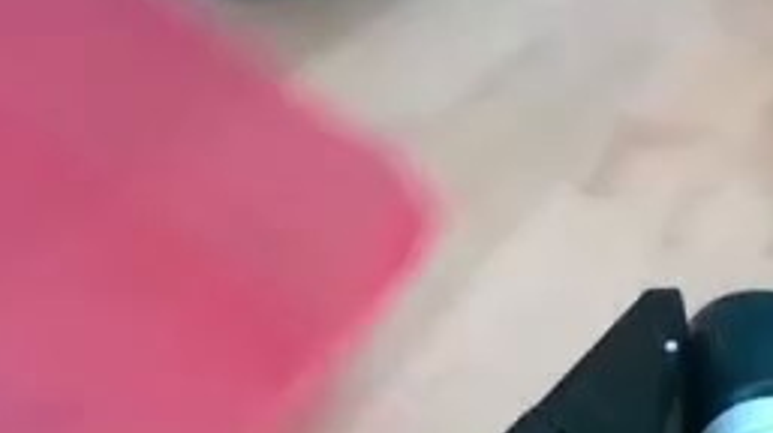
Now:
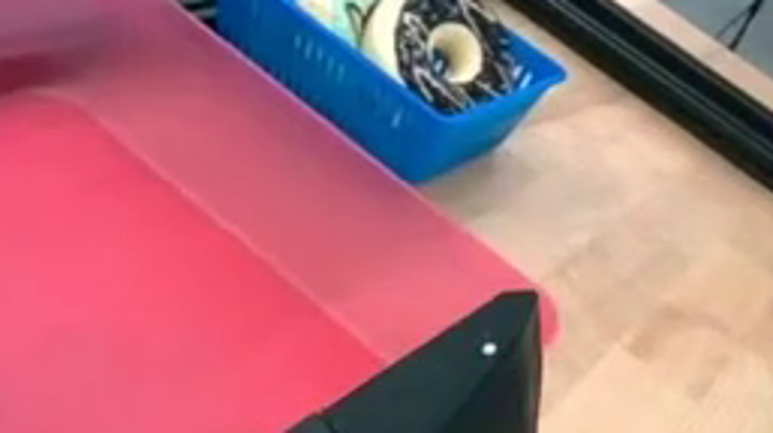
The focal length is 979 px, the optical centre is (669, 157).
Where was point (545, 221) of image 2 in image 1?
[465, 19]
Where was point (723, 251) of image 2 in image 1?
[710, 35]
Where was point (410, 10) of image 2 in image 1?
out of view
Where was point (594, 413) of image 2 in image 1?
[528, 292]
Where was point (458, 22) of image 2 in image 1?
out of view
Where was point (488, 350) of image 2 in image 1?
on the gripper
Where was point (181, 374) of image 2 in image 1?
out of view
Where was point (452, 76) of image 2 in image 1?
out of view
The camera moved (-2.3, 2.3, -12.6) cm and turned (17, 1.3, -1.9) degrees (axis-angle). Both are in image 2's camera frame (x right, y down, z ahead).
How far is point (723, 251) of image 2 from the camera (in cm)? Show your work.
In image 1: (710, 35)
Lens distortion: small
With the camera's turn undone = (710, 35) rotated by (-17, -1.3, 1.9) degrees = (687, 329)
Parallax in y = 329 - 251 = 78 px
Pixels from centre = 329 - 157 = 172 px
Depth = (focal length * move down - pixels from centre * move ahead) / parallax = (979 * 2.3 - 172 * (-12.6)) / 78 = (2251.7 - (-2167.2)) / 78 = 4418.9 / 78 = 56.7 cm
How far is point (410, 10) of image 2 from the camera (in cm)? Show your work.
In image 1: out of view, so can't triangulate
Depth ~ 47.0 cm
